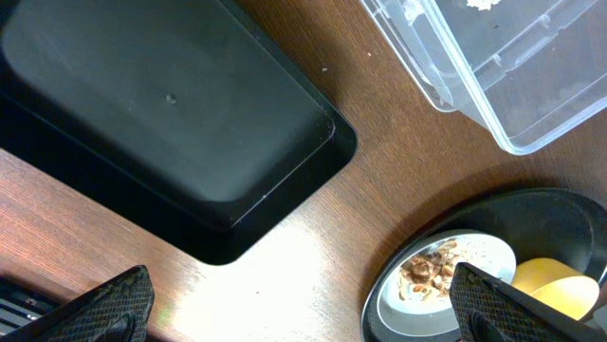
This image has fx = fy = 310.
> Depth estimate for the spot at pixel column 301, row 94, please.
I'd estimate 10.7 in.
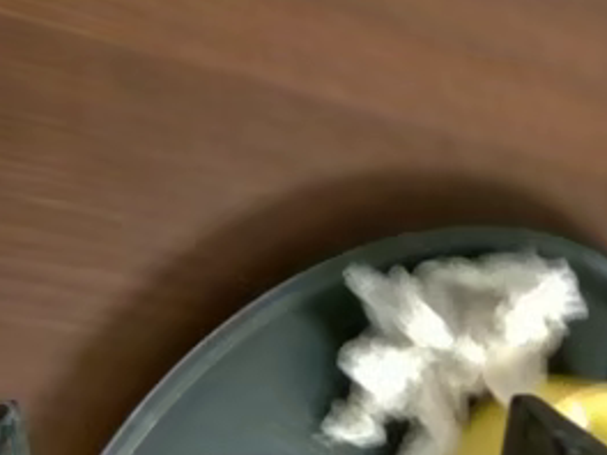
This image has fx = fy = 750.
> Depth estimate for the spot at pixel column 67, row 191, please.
I'd estimate 10.4 in.
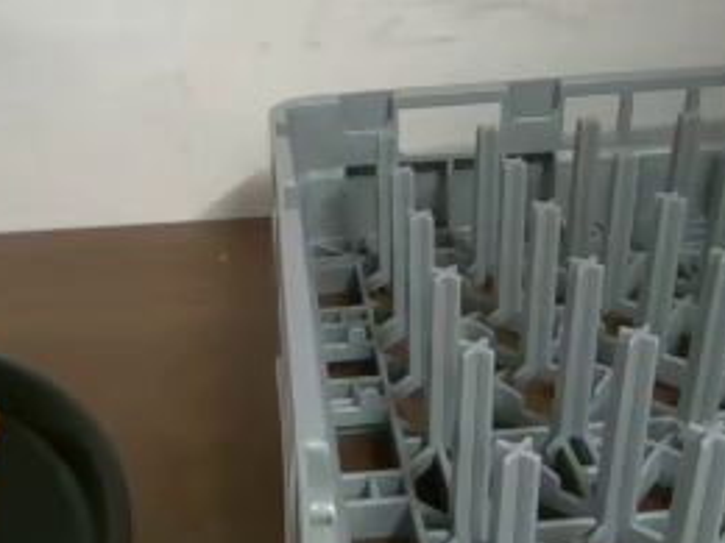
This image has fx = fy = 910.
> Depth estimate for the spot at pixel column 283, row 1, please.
I'd estimate 22.3 in.
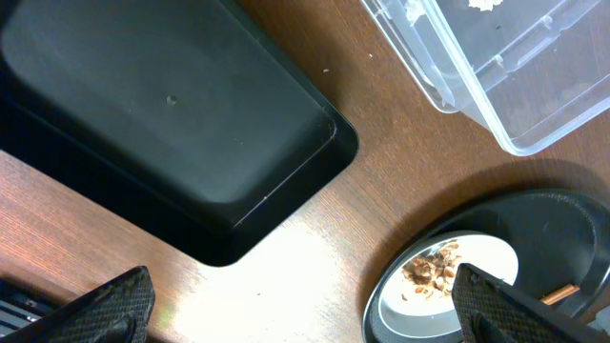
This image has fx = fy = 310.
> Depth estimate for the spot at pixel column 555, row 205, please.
I'd estimate 14.8 in.
